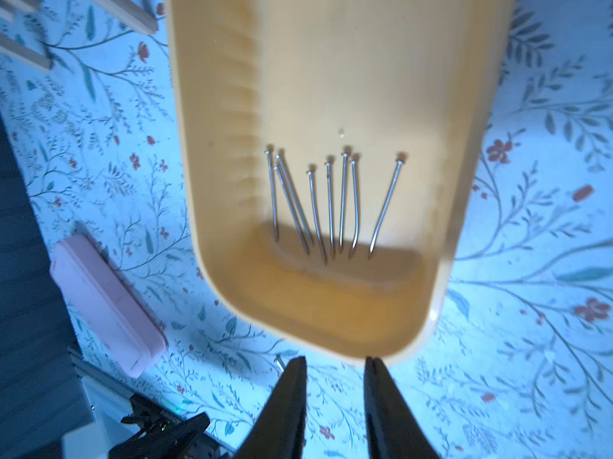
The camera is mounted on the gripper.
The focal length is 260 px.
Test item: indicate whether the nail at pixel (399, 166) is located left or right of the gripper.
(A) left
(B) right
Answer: B
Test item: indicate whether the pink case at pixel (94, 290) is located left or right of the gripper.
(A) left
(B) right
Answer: A
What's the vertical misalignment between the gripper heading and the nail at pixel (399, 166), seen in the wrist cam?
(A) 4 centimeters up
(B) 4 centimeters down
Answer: A
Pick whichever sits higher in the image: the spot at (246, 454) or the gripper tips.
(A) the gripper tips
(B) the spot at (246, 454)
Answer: A
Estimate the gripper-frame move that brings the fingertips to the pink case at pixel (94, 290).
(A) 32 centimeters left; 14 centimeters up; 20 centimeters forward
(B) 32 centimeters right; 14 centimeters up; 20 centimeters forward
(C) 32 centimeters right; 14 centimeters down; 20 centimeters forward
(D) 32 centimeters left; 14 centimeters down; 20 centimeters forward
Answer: D
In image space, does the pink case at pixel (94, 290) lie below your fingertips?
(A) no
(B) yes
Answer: A
